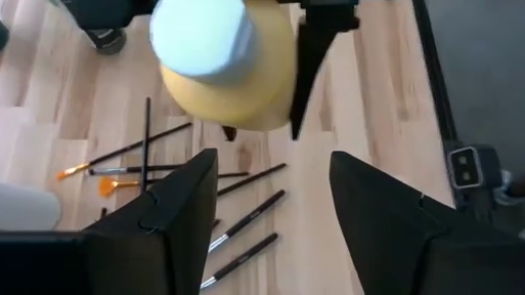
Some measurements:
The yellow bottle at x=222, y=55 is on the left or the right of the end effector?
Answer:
left
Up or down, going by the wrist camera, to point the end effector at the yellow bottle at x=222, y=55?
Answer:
up
